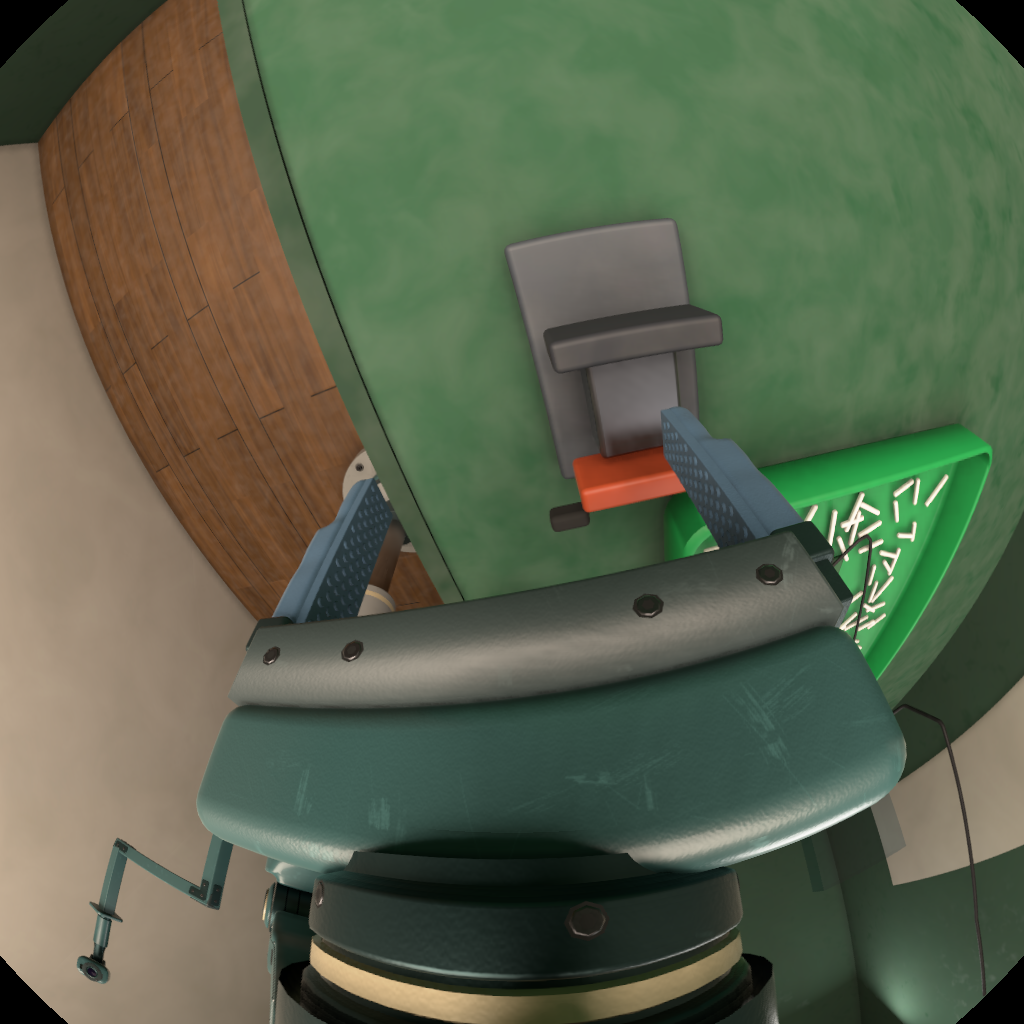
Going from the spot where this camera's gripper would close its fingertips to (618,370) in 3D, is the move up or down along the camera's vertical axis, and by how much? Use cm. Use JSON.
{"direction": "up", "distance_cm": 4.7}

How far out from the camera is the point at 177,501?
118.3cm

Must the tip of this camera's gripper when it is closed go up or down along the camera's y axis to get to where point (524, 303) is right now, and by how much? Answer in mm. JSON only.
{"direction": "up", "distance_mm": 86}

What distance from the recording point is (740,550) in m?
0.061

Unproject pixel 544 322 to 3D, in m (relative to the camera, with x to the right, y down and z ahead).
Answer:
(0.016, -0.095, 0.190)

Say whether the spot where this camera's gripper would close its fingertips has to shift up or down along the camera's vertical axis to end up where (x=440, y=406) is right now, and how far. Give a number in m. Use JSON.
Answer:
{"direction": "up", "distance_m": 0.045}

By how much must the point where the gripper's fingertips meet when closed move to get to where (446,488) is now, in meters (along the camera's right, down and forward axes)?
(-0.046, 0.002, 0.118)

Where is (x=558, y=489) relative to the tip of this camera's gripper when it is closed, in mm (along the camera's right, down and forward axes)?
(29, 3, 118)

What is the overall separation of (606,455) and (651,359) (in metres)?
0.054

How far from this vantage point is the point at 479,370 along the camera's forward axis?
223 mm

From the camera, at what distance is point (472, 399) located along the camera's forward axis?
0.765ft

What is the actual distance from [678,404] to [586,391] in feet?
0.153

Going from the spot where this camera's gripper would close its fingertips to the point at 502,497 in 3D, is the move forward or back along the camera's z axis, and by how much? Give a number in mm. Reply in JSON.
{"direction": "forward", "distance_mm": 122}

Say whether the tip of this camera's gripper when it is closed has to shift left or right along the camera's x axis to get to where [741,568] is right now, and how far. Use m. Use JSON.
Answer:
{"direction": "right", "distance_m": 0.035}

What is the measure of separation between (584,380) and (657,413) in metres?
0.040

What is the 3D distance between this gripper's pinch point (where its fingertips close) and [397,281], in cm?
13.1

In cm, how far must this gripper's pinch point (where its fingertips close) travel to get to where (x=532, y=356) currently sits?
8.4

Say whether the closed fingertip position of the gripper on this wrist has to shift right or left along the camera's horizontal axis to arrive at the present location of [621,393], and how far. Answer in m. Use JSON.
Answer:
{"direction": "right", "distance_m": 0.049}

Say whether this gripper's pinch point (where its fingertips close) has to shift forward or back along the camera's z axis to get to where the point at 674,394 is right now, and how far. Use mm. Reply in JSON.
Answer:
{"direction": "forward", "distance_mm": 29}

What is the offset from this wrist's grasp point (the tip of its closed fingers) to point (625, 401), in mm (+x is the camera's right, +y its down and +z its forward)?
(52, -35, 32)
